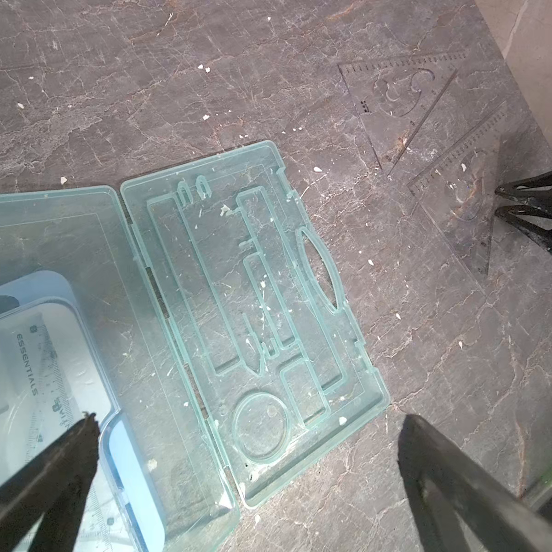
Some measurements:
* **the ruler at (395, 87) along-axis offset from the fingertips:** 37 centimetres
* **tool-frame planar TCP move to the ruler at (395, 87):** 18 centimetres to the right; 10 centimetres up
